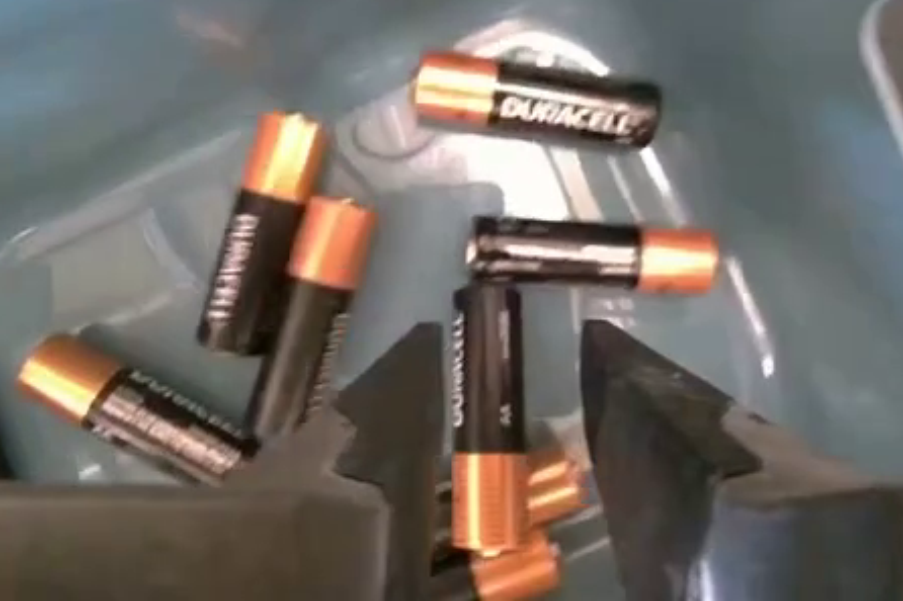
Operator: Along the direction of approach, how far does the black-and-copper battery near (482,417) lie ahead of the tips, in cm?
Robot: 0.6 cm
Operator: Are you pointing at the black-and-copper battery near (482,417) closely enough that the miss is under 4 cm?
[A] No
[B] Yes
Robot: B
